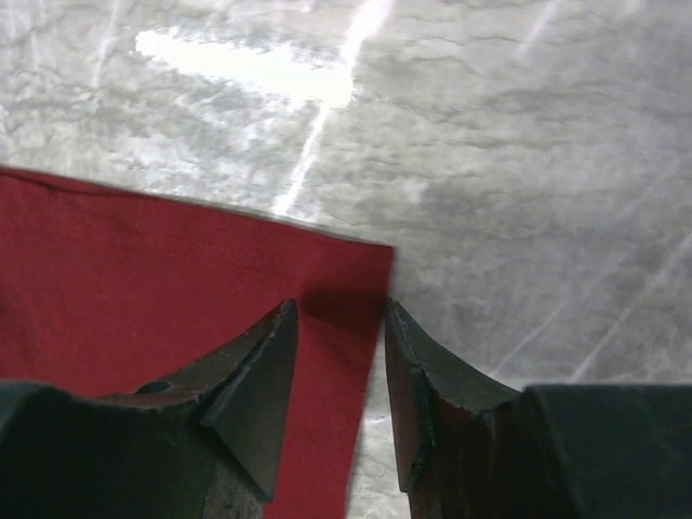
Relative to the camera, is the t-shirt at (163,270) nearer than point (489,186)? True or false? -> false
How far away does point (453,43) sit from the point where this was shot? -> 11.7 centimetres
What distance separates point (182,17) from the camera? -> 13.0 centimetres
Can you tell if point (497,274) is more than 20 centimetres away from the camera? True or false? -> false
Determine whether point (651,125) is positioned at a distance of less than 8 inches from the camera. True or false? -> true
